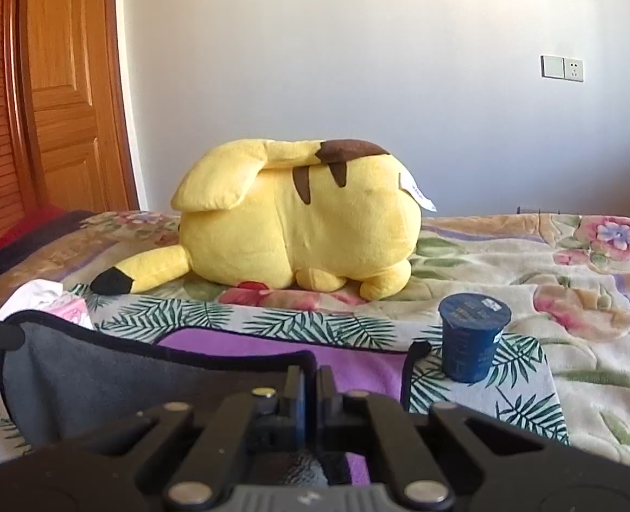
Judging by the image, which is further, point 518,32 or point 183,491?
point 518,32

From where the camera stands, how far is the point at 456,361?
1.103 ft

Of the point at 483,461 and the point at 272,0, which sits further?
the point at 272,0

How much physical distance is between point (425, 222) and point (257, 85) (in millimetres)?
1095

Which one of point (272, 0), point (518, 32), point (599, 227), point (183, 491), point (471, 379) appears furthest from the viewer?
point (272, 0)

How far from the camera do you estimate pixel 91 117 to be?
4.981 feet

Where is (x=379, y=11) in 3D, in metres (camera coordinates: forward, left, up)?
(1.284, -0.240, 0.912)

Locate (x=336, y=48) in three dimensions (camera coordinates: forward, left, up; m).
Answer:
(1.387, -0.083, 0.794)

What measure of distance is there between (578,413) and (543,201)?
1261 millimetres

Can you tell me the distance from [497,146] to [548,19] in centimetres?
55.5

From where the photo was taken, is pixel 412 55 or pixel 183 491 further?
pixel 412 55

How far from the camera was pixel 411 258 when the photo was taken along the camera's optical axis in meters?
0.65

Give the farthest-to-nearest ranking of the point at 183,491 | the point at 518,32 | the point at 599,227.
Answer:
the point at 518,32 > the point at 599,227 > the point at 183,491

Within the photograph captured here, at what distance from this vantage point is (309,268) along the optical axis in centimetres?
57.3

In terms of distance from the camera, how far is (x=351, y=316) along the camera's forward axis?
0.46 metres

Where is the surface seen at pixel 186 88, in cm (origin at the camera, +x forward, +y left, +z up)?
(162.4, 56.9, 75.6)

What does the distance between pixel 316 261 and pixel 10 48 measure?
2.958ft

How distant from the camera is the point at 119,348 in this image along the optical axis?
0.18 metres

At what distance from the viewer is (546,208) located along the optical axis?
4.417 feet

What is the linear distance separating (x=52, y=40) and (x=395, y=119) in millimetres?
1452

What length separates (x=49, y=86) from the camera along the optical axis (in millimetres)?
1263

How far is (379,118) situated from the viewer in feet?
4.74

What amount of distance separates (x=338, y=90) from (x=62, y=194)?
1.18 meters
